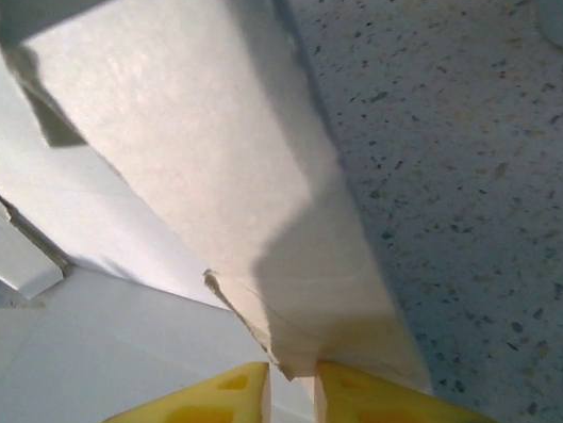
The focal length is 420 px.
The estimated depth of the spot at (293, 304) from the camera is 77 millimeters.
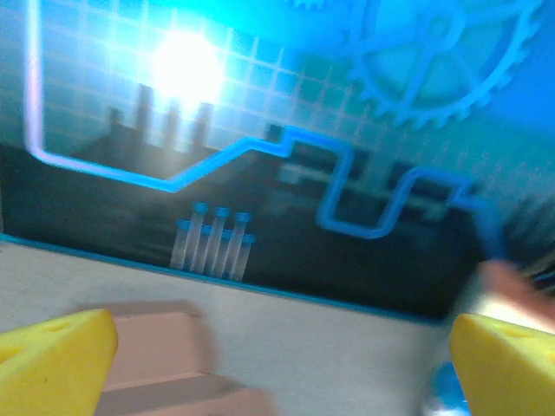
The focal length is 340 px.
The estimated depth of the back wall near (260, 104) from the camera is 505 millimeters.
